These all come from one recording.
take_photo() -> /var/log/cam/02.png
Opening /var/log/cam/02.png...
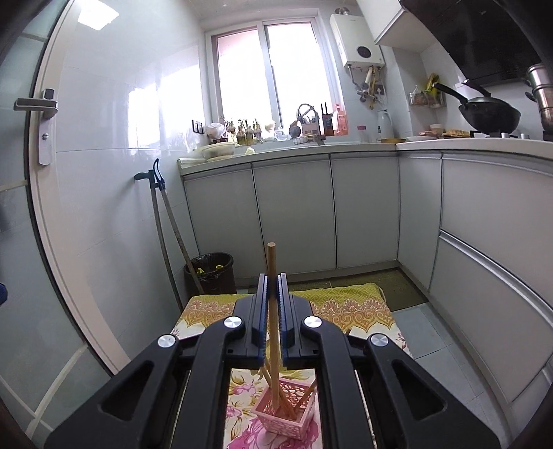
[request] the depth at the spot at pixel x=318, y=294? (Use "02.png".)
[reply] 61.3 centimetres.
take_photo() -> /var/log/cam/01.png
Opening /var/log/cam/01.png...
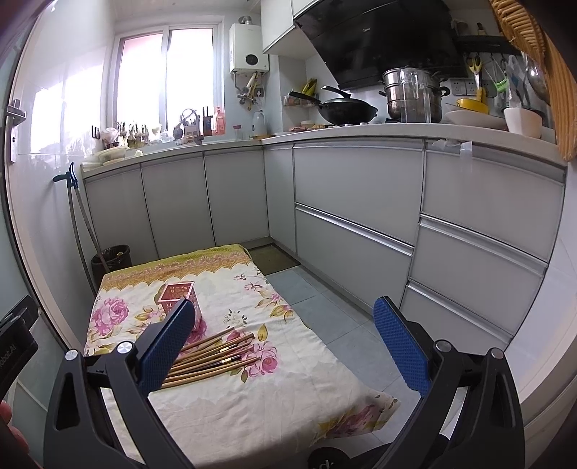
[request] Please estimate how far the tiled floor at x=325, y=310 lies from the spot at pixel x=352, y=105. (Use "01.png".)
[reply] 100.7 centimetres.
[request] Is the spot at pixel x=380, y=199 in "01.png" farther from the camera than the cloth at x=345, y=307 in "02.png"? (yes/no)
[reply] Yes.
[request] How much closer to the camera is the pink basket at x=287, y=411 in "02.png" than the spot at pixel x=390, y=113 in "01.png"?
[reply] 52.5 centimetres.
